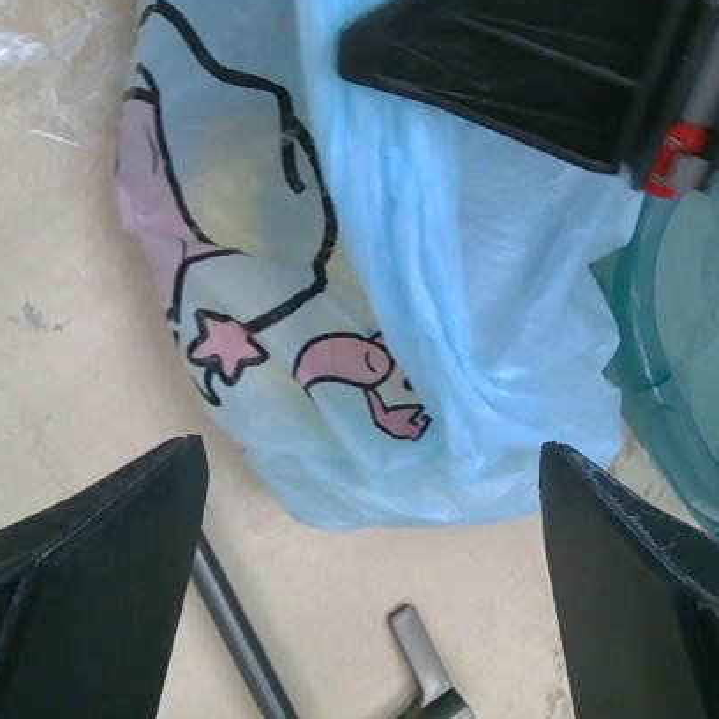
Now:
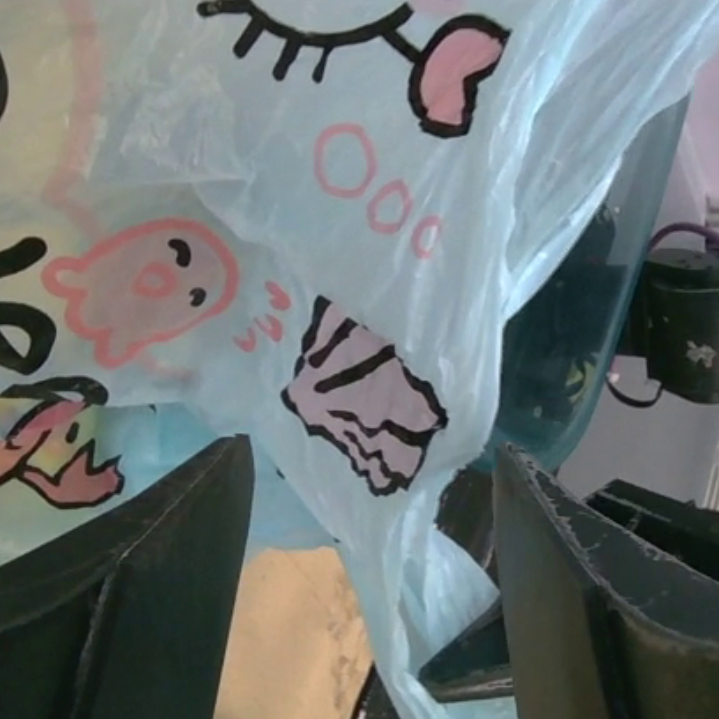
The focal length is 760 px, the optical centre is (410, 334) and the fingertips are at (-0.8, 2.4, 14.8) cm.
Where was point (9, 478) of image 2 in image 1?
[359, 386]
